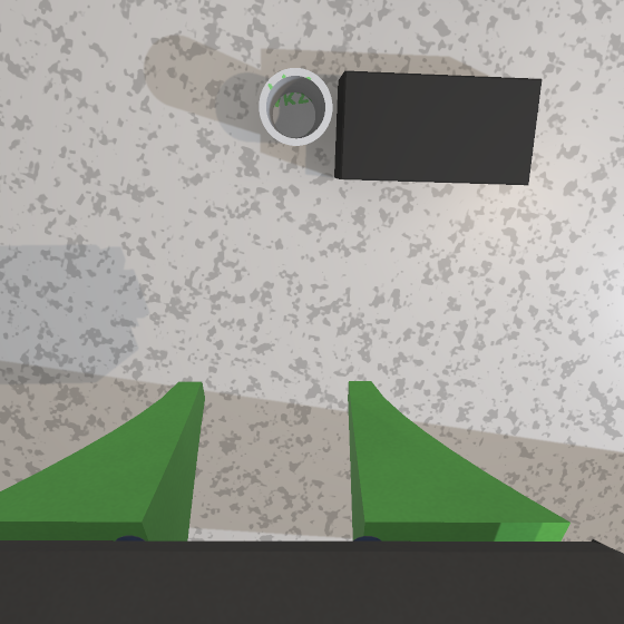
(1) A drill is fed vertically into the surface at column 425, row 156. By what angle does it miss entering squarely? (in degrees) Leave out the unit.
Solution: 0
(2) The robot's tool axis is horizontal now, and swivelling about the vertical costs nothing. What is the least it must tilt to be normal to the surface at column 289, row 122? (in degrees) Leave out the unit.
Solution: 90
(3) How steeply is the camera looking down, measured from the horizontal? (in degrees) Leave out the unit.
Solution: 75
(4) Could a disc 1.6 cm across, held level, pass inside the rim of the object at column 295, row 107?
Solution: yes
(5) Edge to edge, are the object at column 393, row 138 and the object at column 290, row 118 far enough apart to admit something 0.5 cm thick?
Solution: yes
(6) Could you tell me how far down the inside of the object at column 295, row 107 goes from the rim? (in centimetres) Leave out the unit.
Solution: 4.3
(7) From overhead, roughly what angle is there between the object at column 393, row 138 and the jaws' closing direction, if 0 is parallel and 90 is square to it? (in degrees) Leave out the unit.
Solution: 2
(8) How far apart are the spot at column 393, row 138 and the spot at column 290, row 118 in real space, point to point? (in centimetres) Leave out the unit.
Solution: 5.9
